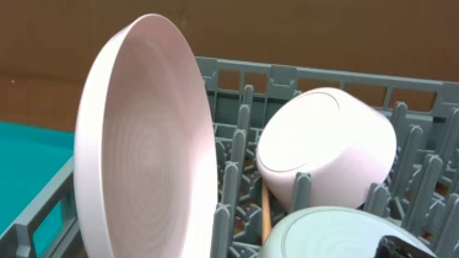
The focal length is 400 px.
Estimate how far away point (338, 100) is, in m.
0.32
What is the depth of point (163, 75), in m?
0.29
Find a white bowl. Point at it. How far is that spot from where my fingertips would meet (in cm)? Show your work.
Where the fingertips would meet: pixel (179, 256), depth ≈ 9.5 cm
White bowl: pixel (327, 136), depth ≈ 30.5 cm
Forward = object depth - fingertip depth = 30.5 - 9.5 = 21.0 cm
Right of the fingertips ≈ 11.3 cm
Down from the fingertips ≈ -1.4 cm
Distance = sqrt(forward^2 + right^2 + down^2) = sqrt(21.0^2 + 11.3^2 + (-1.4)^2) = 23.9 cm
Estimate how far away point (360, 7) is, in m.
0.54
